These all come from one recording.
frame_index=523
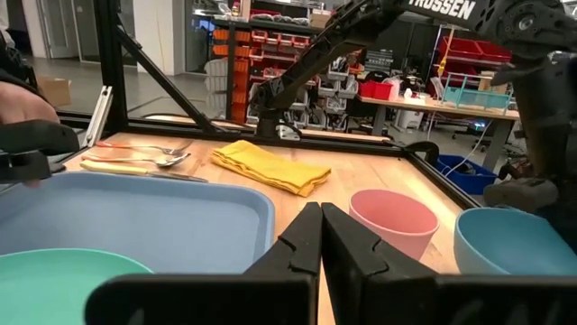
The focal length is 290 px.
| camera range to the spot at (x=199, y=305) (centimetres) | 3.4 |
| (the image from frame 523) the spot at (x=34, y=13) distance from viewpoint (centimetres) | 432.8 |
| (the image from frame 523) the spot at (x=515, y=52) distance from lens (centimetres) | 30.3 |
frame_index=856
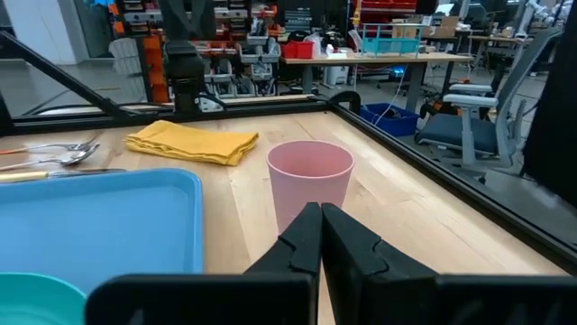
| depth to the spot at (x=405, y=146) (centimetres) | 52.9 |
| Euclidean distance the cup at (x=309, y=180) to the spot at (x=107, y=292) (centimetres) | 21.2 |
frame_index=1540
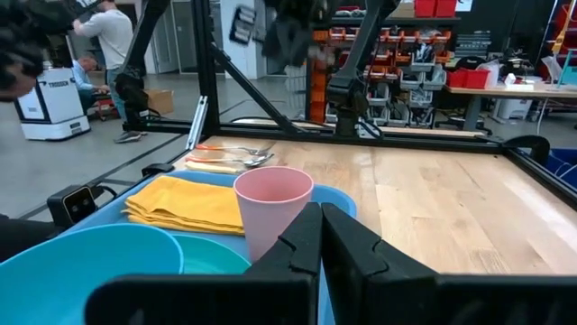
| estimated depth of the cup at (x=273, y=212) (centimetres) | 27.2 |
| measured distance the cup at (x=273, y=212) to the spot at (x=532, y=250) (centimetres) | 34.5 |
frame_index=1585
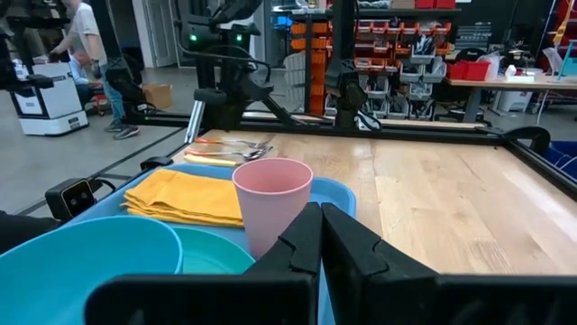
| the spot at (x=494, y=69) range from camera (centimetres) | 209.4 |
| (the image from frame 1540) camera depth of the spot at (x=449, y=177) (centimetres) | 56.7 |
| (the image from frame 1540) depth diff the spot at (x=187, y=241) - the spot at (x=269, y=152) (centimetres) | -36.4 |
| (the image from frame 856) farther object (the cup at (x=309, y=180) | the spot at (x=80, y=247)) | spot at (x=80, y=247) |
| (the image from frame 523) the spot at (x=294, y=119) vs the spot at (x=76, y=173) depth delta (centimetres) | 208.4 |
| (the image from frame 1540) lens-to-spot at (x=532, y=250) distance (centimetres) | 36.9 |
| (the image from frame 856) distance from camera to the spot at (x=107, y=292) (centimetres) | 3.4 |
